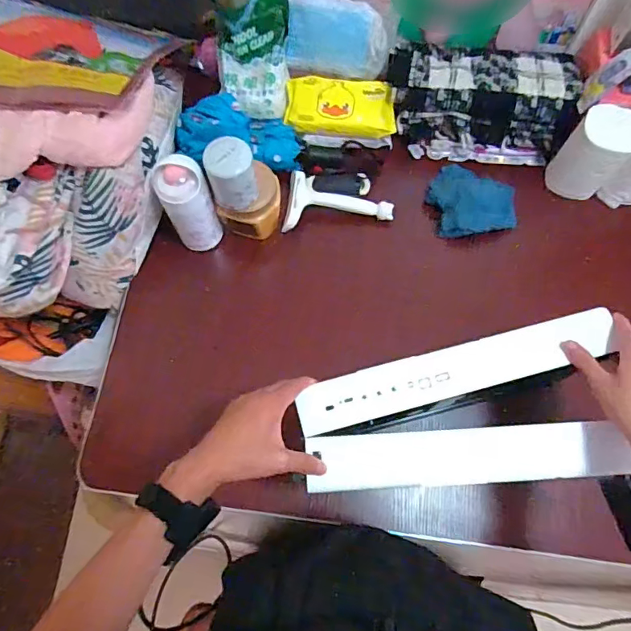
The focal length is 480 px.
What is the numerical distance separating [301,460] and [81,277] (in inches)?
19.25

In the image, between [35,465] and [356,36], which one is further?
[35,465]

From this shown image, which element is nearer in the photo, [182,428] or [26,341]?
[182,428]

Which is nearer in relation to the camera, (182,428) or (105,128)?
(105,128)

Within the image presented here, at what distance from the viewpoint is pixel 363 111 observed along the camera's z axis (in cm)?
78.5

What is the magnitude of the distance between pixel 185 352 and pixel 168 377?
47 millimetres

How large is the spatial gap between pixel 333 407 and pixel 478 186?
0.436 m

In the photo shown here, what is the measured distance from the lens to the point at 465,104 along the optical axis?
0.758 metres

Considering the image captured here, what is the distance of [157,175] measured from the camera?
2.136 feet

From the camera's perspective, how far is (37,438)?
4.875ft

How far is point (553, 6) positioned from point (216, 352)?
759mm

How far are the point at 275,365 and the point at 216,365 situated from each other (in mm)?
98

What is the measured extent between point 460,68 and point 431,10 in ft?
0.353

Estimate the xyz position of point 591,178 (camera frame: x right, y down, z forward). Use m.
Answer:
(0.421, -0.209, 0.737)

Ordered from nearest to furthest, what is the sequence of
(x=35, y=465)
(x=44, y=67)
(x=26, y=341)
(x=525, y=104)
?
(x=44, y=67), (x=525, y=104), (x=26, y=341), (x=35, y=465)

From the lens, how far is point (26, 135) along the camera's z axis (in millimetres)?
594

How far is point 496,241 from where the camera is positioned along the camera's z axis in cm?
81.7

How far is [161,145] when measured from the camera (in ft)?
2.329

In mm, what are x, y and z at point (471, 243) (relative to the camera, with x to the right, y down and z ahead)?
(264, -122, 816)

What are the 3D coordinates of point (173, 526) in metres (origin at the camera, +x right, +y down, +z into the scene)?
(-0.138, 0.204, 0.470)

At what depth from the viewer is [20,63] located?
2.018 ft

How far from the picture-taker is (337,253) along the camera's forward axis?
817mm

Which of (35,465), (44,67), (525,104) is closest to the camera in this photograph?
(44,67)
